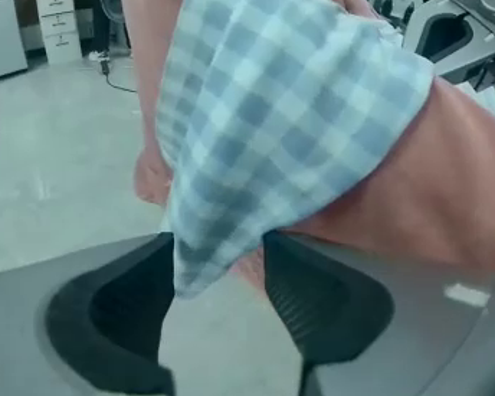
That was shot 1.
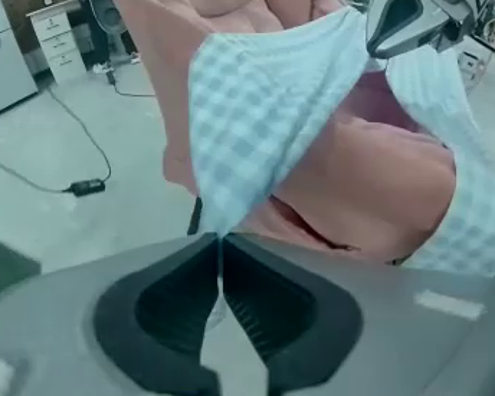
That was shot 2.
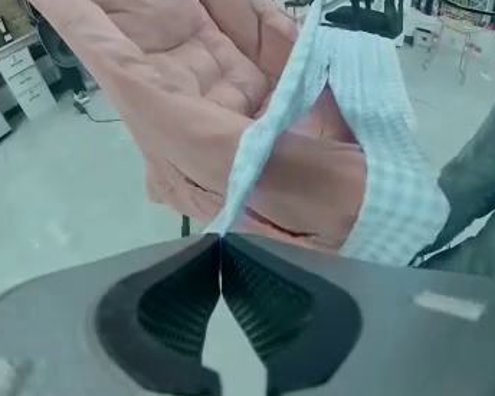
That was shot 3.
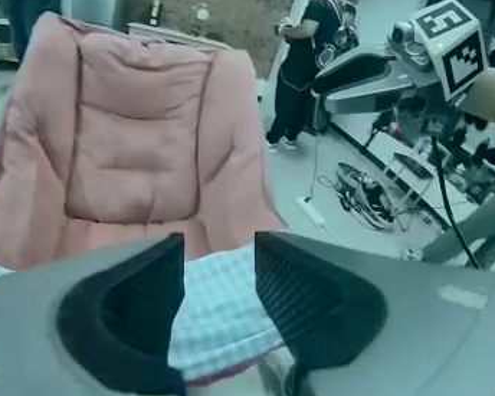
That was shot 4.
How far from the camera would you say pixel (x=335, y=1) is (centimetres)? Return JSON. {"result_cm": 113.1}
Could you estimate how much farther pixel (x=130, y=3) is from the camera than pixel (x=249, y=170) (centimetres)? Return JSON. {"result_cm": 116.9}
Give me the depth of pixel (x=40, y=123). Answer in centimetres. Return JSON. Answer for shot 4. {"result_cm": 32.0}
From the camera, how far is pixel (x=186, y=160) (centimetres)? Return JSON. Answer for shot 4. {"result_cm": 55.2}
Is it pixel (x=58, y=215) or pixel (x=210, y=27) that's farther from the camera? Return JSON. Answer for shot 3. {"result": "pixel (x=58, y=215)"}
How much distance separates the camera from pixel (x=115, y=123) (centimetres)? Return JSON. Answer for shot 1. {"result_cm": 93.3}
